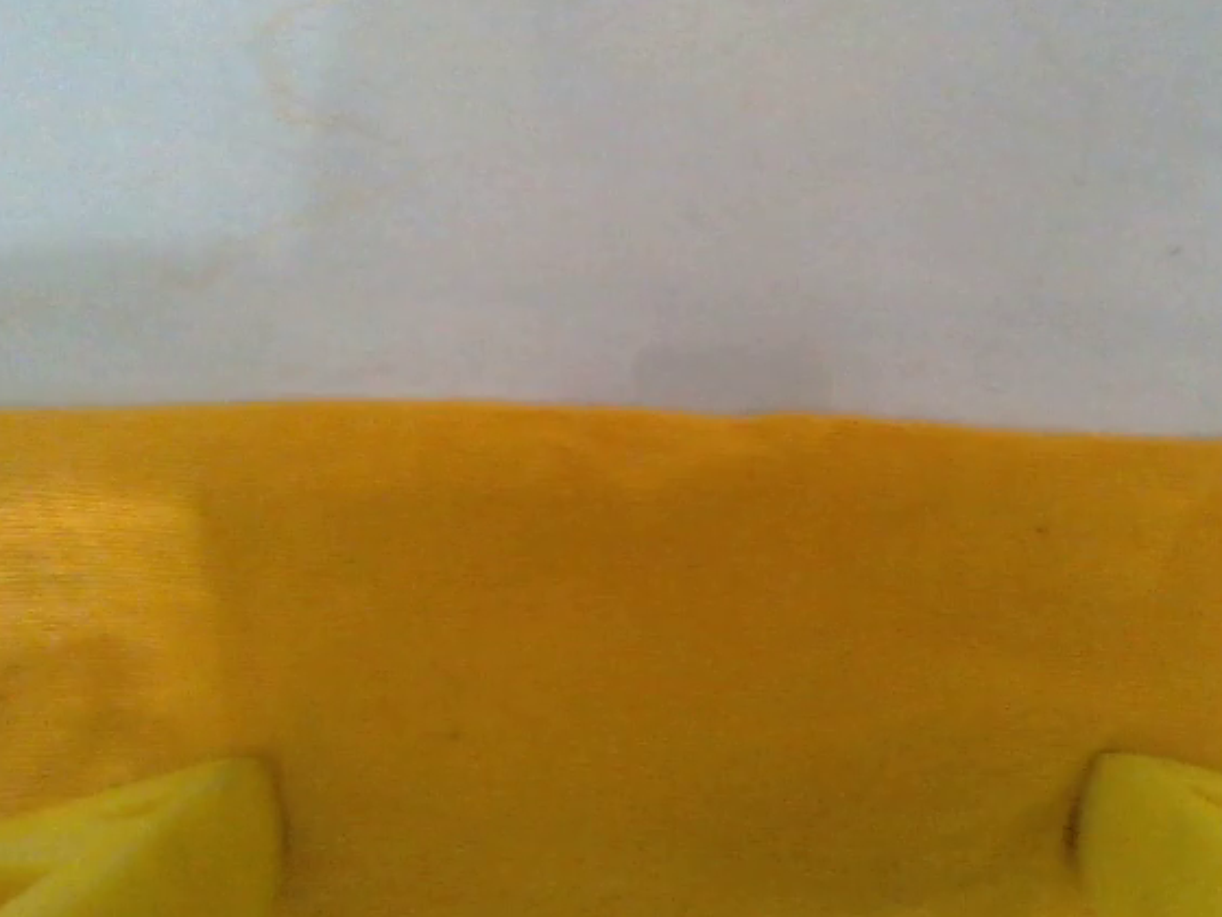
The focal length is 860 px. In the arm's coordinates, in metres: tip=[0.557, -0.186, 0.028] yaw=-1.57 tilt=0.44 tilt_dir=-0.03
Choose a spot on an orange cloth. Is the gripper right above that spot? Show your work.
Orange cloth: at (640, 708)
Where the gripper would land: (676, 802)
Offset right in the picture: about -0.004 m
Offset up in the picture: about 0.011 m
Picture right, in the arm's axes = (cos(yaw), sin(yaw)) = (cos(-1.57), sin(-1.57)) = (0.001, -1.000)
Picture up, in the arm's axes = (-sin(yaw), cos(yaw)) = (1.000, 0.001)
Move = offset right * picture right + offset up * picture up = -0.004 * (0.001, -1.000) + 0.011 * (1.000, 0.001) = (0.011, 0.004) m
New position = tip + move = (0.557, -0.186) + (0.011, 0.004) = (0.568, -0.182) m
Distance to move = sqrt(0.011^2 + 0.004^2) = 0.012 m
Lined up (within 0.02 m)? 0.012 < 0.02, so yes
